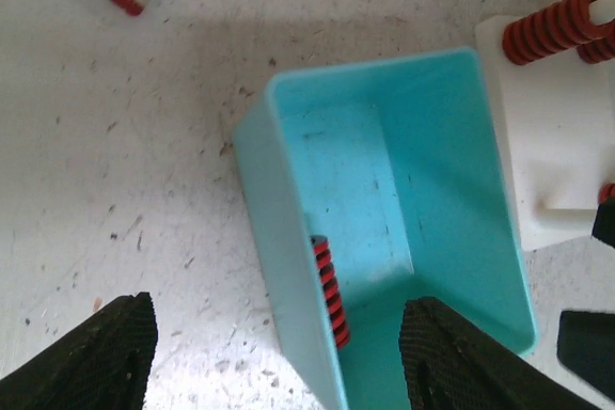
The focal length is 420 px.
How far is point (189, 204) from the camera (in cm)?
20.7
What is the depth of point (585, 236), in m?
0.325
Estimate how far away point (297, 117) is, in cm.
23.0
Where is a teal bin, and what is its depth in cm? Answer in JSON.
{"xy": [372, 157], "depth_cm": 24.6}
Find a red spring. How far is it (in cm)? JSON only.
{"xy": [343, 340], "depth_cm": 21.8}
